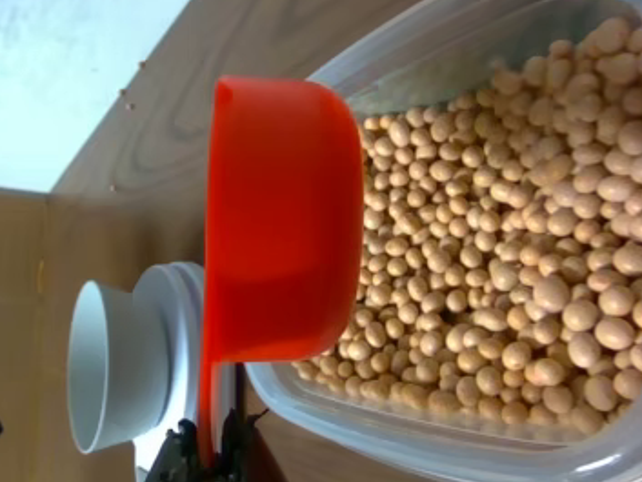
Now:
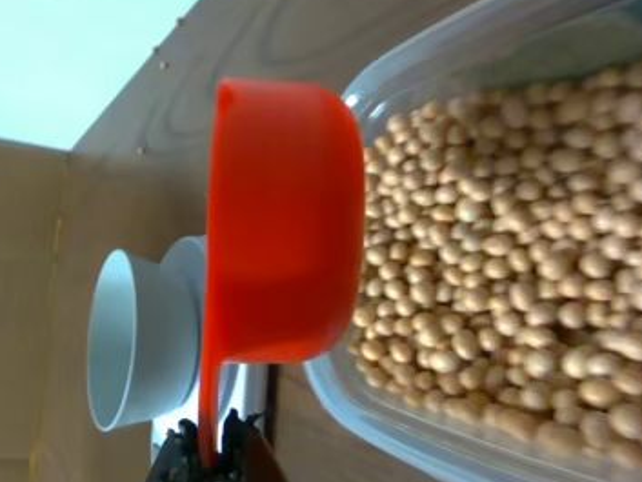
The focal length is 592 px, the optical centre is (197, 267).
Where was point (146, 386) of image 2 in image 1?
[122, 407]
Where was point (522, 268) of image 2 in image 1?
[416, 264]
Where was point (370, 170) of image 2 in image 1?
hidden
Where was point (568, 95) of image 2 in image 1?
[437, 117]
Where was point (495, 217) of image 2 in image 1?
[393, 223]
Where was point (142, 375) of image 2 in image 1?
[118, 397]
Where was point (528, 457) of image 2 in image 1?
[424, 421]
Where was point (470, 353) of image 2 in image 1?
[379, 342]
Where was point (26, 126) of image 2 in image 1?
[4, 172]
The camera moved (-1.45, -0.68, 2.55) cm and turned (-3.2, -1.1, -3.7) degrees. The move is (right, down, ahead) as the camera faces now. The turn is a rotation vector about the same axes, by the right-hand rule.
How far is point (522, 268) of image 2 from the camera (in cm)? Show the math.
In image 1: (416, 264)
Lens distortion: small
Corrected for the turn = (416, 264) rotated by (3.2, 1.1, 3.7) degrees = (430, 245)
Shift in x = 430 - 522 = -92 px
Pixels from centre = 430 - 197 = 233 px
Depth = (focal length * move right - pixels from centre * move ahead) / shift = (592 * (-1.45) - 233 * 2.55) / (-92) = (-858.4 - 594.15) / (-92) = -1452.55 / (-92) = 15.8 cm
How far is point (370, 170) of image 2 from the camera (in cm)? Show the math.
In image 1: hidden, so can't triangulate
Depth: about 19.7 cm
